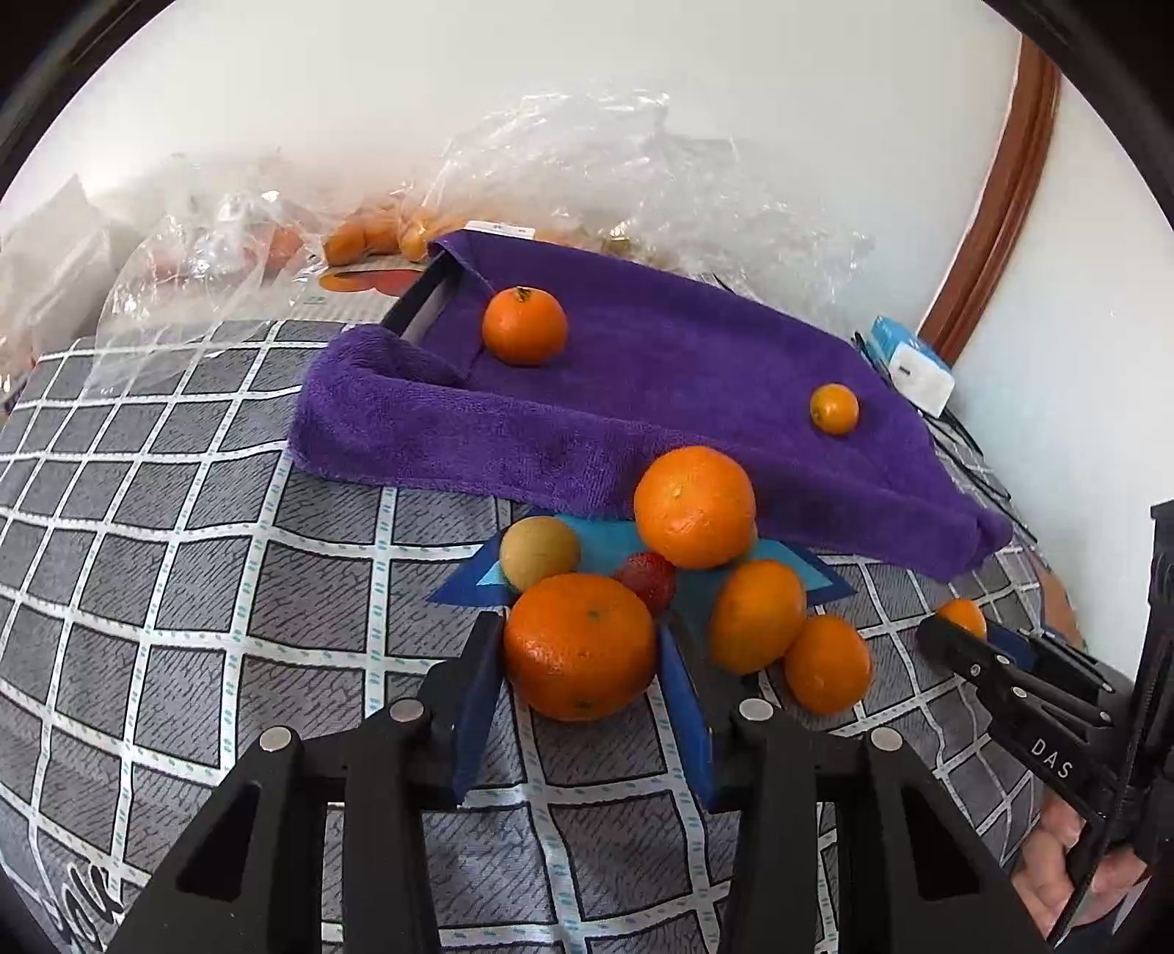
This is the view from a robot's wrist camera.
Operator: From the camera's view, can you rule out the smaller orange fruit at pixel x=833, y=402 being to the left of the tangerine at pixel x=580, y=637? Return JSON.
Robot: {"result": "yes"}
Operator: If you guide a person sharing the camera's view toward the smaller orange fruit at pixel x=833, y=402 by clock directions, with 12 straight ahead, is it closer to 3 o'clock or 9 o'clock? Return JSON.
Robot: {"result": "3 o'clock"}
Operator: If a background remover erased everything farther away than the nearer of the tangerine at pixel x=580, y=637 and the smaller orange fruit at pixel x=833, y=402, would the tangerine at pixel x=580, y=637 be erased? Return JSON.
Robot: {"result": "no"}
